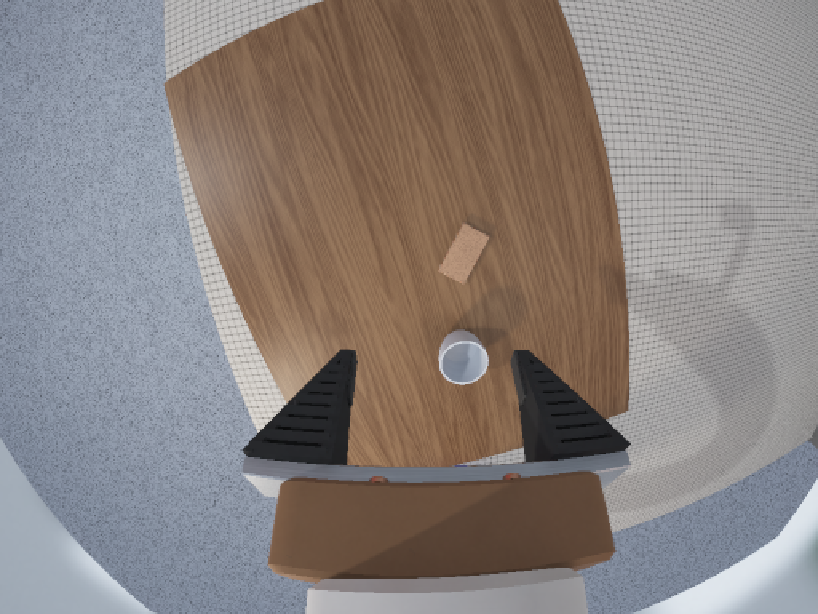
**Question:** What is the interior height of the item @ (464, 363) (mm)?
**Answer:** 31 mm

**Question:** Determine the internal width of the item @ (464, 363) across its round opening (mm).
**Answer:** 41 mm

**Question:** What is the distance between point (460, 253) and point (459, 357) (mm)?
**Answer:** 105 mm

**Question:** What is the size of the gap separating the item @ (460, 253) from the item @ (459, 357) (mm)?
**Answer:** 45 mm

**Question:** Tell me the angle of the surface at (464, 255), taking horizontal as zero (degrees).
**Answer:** 0 deg

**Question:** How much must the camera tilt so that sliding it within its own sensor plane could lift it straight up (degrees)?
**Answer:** 69 deg

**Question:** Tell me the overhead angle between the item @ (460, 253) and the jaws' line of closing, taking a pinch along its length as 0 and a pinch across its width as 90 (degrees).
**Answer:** 64 deg

